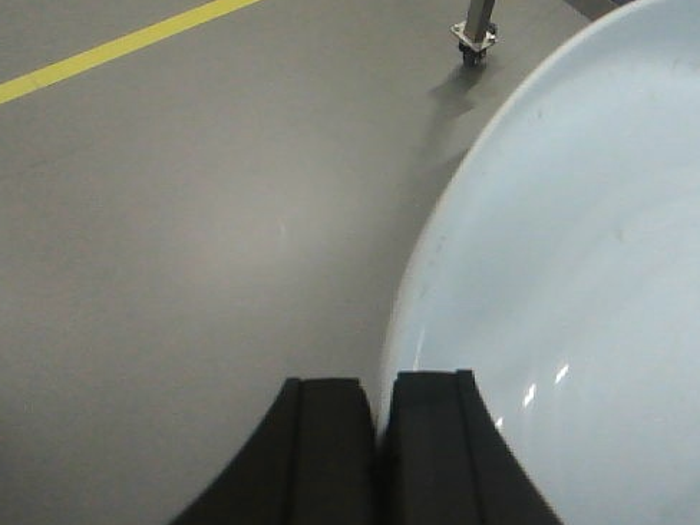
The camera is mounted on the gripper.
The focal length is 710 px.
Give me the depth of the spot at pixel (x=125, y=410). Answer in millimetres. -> About 1099mm.
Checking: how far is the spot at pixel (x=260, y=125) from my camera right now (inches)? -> About 57.6in.
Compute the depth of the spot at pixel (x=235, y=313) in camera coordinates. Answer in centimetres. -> About 118.4cm.
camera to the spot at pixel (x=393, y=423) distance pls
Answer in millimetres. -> About 96mm.
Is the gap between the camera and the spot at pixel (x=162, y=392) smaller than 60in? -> Yes.
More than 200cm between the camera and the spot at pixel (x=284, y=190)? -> No.
